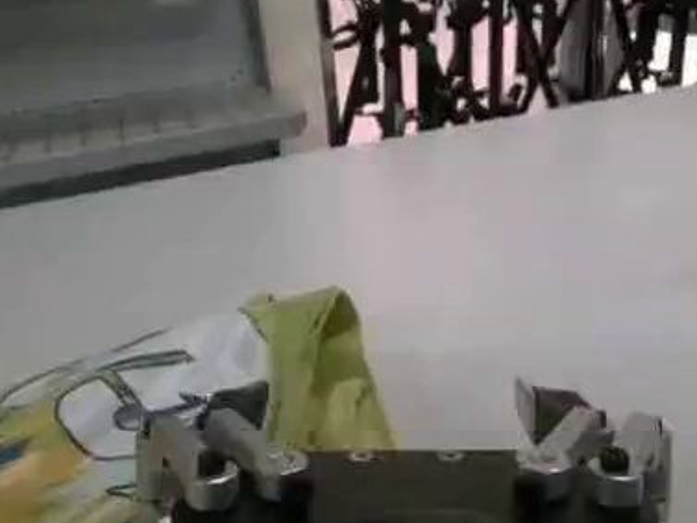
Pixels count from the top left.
the surface at (x=320, y=172) / the surface at (x=34, y=298) distance:
26.7 cm
the surface at (x=320, y=172) camera distance:
55.8 cm
the surface at (x=448, y=67) ↔ the surface at (x=189, y=309) distance:
105.9 cm
the surface at (x=448, y=67) vs the surface at (x=34, y=298) farther:
The surface at (x=448, y=67)
